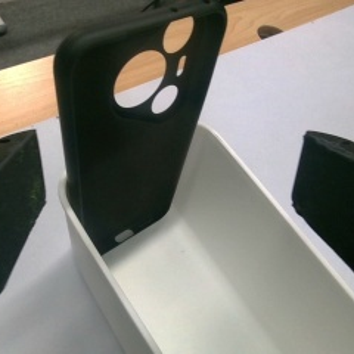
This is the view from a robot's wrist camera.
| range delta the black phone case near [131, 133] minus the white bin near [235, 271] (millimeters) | -71 |
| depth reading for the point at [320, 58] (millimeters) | 434 |
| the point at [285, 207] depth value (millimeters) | 293 |
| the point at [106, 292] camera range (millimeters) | 152 |
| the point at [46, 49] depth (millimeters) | 1283 |
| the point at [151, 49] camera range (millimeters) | 124 |
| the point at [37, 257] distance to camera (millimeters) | 215 |
